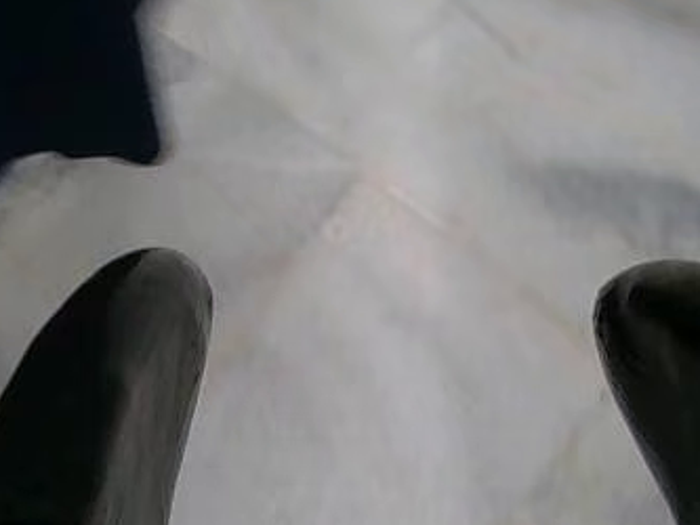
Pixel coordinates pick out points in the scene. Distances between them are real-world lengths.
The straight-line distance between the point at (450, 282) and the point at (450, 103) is 16.0 cm.
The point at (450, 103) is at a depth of 74.7 cm.
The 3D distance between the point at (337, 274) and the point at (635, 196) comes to 26.5 cm.
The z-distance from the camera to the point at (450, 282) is 69.4 cm.
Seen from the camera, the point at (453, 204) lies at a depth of 71.7 cm.
